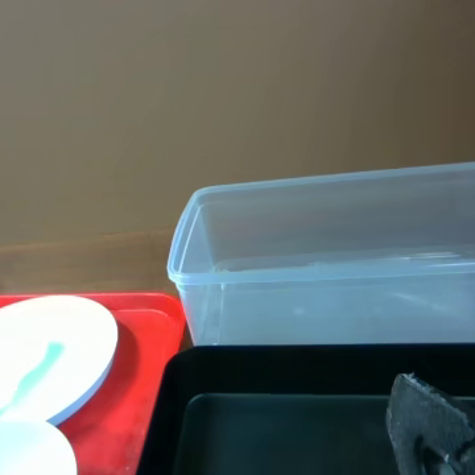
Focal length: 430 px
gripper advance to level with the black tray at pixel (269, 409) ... 0.162m
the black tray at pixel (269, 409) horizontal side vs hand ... right
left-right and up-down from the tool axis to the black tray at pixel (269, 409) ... right 0.064m and down 0.175m
